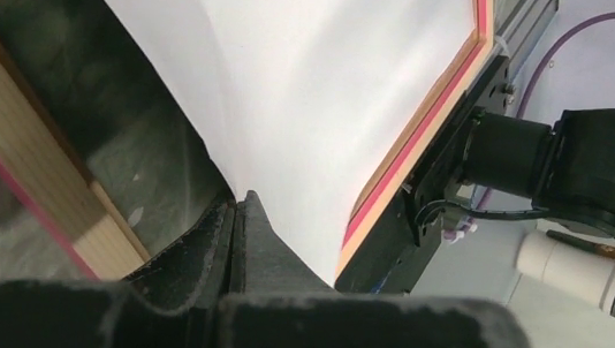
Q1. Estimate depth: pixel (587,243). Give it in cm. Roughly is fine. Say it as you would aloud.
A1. Seventy-nine centimetres.

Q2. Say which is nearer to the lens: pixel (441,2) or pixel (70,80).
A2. Pixel (70,80).

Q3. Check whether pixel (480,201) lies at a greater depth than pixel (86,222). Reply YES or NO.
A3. YES.

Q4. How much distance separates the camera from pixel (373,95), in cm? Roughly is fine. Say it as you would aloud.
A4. Twenty-nine centimetres.

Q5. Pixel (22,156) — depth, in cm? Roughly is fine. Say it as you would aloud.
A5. Fourteen centimetres.

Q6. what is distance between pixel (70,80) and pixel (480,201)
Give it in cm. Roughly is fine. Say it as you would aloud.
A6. Forty centimetres.

